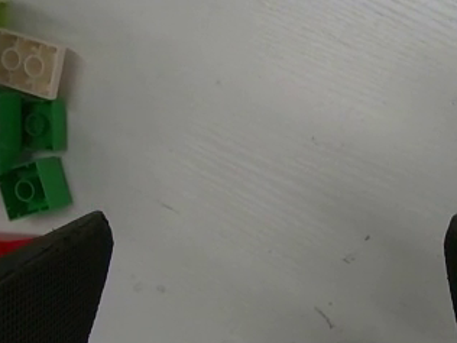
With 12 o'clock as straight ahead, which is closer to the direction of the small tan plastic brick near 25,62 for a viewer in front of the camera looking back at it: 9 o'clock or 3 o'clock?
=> 3 o'clock
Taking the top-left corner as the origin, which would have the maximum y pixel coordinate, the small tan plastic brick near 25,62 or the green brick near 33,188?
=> the green brick
